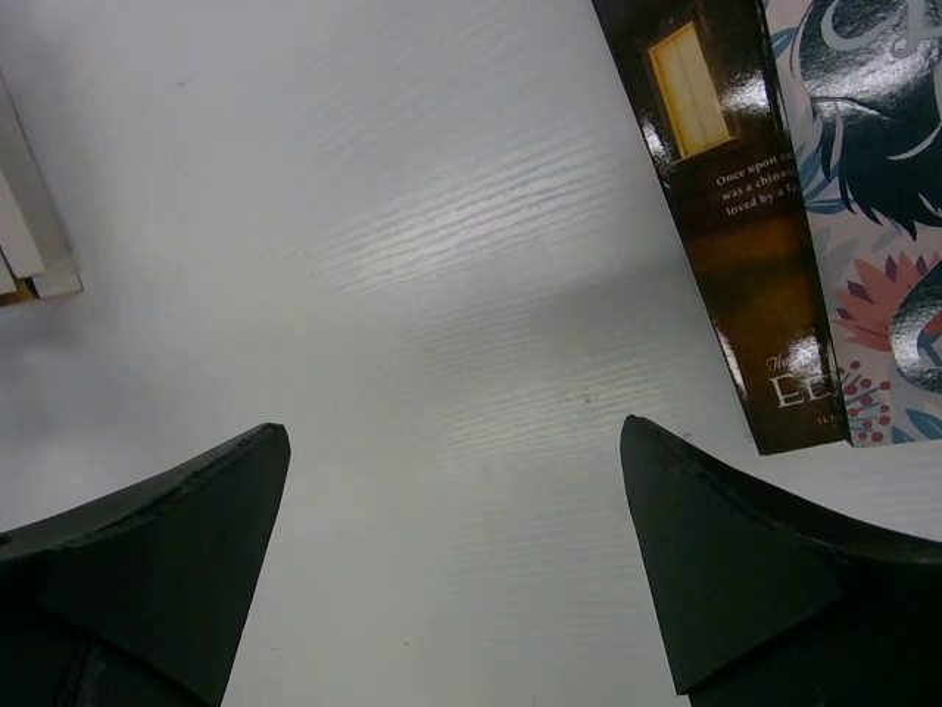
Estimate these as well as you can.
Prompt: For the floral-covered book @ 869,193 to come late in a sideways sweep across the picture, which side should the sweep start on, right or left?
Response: left

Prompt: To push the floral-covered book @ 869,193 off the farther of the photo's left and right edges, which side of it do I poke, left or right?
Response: right

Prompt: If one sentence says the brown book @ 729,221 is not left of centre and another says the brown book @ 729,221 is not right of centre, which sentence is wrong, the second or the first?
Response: the second

